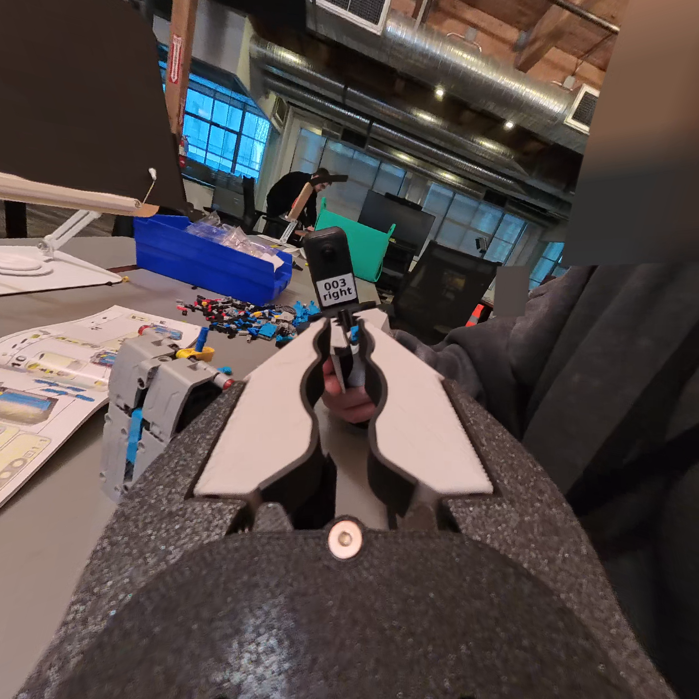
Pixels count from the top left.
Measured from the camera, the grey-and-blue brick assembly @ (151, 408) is 16.3cm away.
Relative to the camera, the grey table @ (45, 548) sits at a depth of 16.4cm.
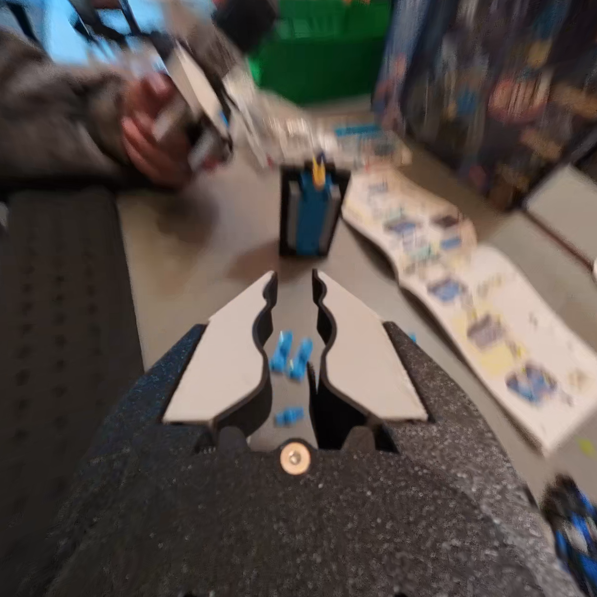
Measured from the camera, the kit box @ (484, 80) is 30.4cm away.
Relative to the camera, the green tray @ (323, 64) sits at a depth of 41.1cm.
